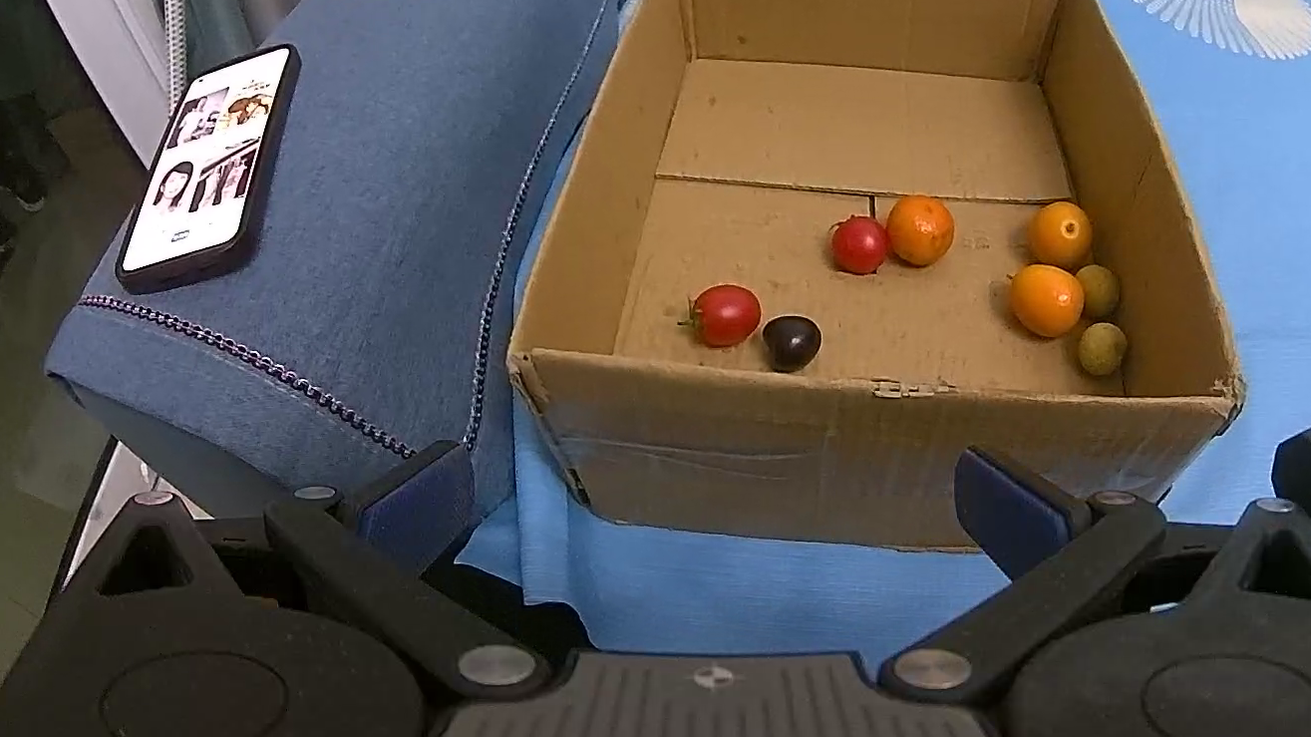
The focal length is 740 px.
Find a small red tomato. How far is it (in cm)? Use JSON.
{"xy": [726, 312], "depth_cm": 36.7}
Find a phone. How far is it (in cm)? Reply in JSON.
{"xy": [193, 227], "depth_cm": 26.7}
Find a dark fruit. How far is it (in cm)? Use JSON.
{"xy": [792, 340], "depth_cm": 35.8}
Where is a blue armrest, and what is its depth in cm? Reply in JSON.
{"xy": [454, 47], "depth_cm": 40.4}
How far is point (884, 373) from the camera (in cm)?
36.5
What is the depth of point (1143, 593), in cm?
7.6
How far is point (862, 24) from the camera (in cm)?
50.0
